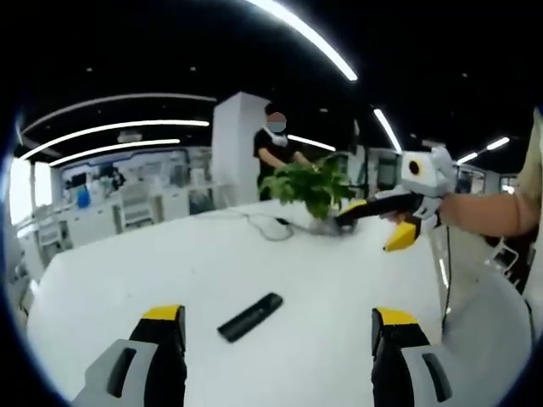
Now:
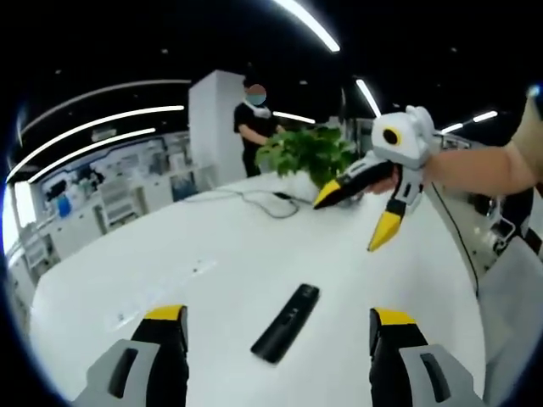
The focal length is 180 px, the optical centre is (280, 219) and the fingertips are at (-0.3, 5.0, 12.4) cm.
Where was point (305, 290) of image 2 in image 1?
[273, 298]
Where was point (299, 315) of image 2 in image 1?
[262, 314]
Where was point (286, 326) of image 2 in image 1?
[249, 319]
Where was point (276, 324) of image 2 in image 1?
[244, 316]
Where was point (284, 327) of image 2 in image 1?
[249, 319]
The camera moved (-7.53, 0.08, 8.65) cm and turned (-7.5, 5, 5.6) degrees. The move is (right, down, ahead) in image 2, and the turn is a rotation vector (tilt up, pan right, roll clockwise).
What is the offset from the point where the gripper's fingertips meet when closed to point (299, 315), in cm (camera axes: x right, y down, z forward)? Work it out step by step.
Match in image 1: (262, 314)
Lens distortion: too large to triangulate
Estimated depth ≈ 23.5 cm
Right of the camera ≈ 2.8 cm
Down from the camera ≈ 14.1 cm
Offset = (right, down, depth) − fingertips = (2.8, 14.1, 23.5) − (-0.3, 5.0, 12.4) = (3.1, 9.1, 11.1) cm
Between the fingers? no
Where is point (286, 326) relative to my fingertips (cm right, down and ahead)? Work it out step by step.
Match in image 1: (249, 319)
Lens distortion: too large to triangulate
Estimated depth ≈ 21.7 cm
Right of the camera ≈ 0.8 cm
Down from the camera ≈ 14.9 cm
Offset = (right, down, depth) − fingertips = (0.8, 14.9, 21.7) − (-0.3, 5.0, 12.4) = (1.1, 9.9, 9.3) cm
Between the fingers? no
